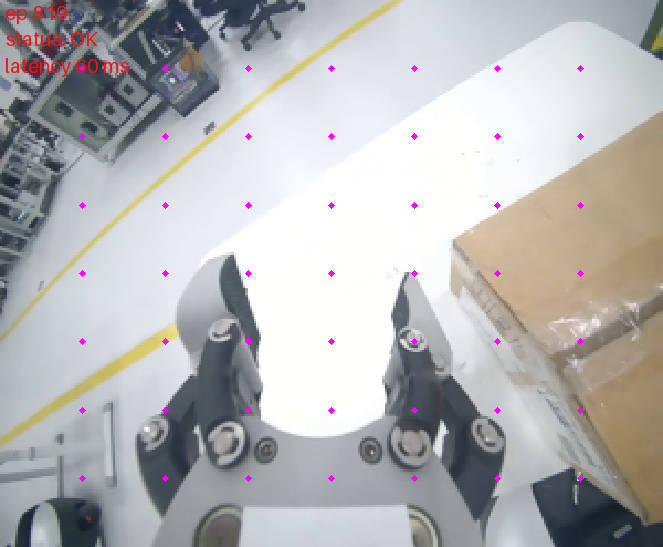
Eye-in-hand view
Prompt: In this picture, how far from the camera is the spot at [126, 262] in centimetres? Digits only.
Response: 194.7

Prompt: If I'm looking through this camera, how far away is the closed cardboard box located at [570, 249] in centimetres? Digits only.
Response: 18.0

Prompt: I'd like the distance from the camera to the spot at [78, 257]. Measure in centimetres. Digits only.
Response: 238.2

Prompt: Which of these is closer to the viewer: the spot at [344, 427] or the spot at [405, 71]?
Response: spot at [344, 427]

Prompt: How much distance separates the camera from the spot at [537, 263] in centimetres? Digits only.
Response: 18.7

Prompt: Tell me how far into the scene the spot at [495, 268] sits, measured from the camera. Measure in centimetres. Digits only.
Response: 20.1

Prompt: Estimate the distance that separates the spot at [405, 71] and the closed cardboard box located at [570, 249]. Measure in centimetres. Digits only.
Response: 166.7

